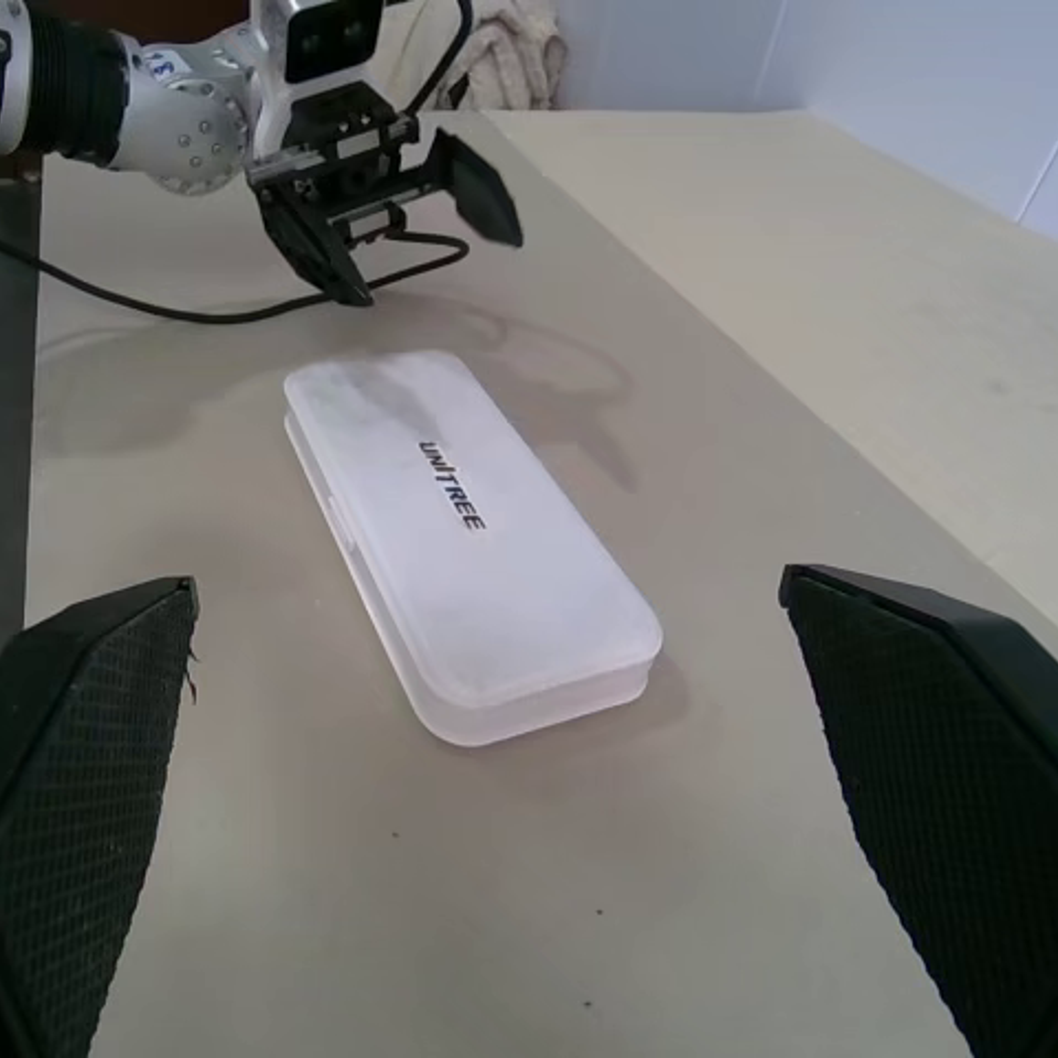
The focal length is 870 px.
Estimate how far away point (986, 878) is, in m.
0.067
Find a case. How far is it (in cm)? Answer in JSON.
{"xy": [470, 541], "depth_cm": 33.3}
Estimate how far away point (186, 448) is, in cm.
40.0
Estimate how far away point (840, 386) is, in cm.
51.3
